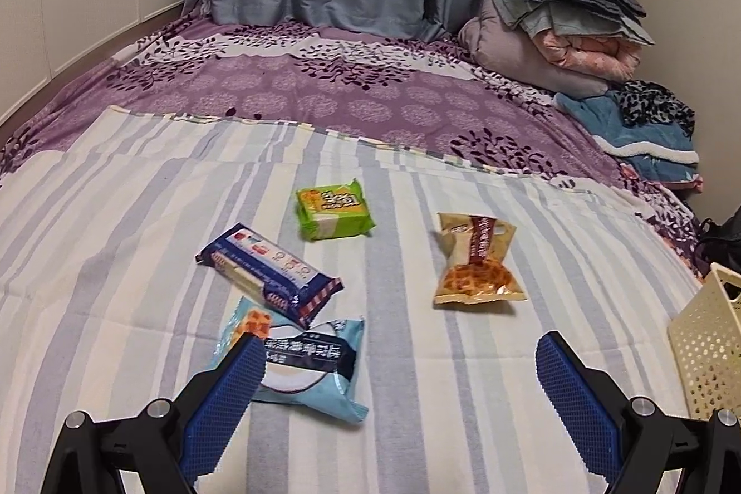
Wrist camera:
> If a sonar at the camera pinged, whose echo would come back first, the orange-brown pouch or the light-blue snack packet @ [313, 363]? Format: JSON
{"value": "the light-blue snack packet"}
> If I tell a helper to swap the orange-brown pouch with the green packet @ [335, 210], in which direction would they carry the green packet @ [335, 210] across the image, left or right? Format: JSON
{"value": "right"}
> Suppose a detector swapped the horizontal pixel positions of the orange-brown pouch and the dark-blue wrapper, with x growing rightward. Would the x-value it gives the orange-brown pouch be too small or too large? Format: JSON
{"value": "too small"}
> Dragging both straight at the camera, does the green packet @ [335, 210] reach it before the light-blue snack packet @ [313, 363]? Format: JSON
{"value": "no"}
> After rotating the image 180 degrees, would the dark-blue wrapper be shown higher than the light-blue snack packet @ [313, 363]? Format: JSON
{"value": "no"}
